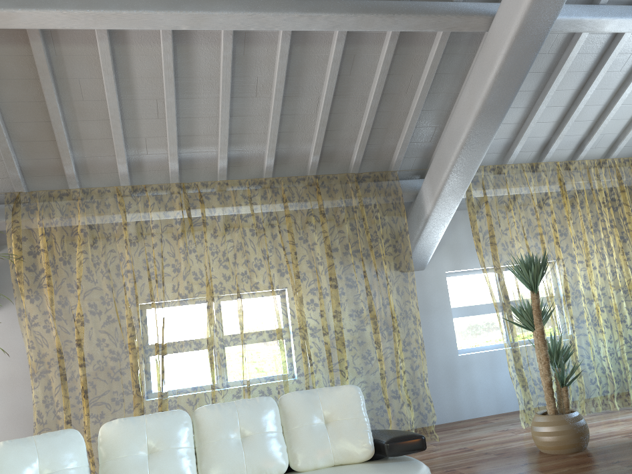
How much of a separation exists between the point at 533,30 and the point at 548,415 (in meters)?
2.86

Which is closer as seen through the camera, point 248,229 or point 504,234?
point 248,229

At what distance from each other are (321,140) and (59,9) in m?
2.40

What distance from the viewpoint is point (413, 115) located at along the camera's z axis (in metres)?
5.30

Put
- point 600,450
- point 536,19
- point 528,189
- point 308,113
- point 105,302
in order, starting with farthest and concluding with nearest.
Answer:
point 528,189
point 105,302
point 308,113
point 600,450
point 536,19

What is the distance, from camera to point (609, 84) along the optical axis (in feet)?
18.4

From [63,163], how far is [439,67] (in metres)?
3.25

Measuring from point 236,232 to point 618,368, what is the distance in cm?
807

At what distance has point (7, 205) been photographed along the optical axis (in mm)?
11001

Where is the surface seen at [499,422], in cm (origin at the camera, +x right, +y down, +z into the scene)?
(186, 188, 601)

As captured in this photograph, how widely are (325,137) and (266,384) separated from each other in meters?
6.26

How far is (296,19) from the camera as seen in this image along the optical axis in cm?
402

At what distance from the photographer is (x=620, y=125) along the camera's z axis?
20.3 ft

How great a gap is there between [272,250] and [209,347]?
473 cm

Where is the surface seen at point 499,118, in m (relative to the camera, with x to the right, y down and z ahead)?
(1.49, -0.97, 4.81)

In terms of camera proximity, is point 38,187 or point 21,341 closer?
point 38,187

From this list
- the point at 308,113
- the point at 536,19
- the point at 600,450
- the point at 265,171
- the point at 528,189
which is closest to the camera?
the point at 536,19

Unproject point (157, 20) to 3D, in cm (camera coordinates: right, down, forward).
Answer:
(-103, -140, 382)

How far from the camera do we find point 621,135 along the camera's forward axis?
6294mm

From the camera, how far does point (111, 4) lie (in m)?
3.75

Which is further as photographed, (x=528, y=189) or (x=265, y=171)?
(x=528, y=189)

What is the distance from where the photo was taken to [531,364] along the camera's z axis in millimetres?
11312

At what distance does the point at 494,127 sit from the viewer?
4887mm
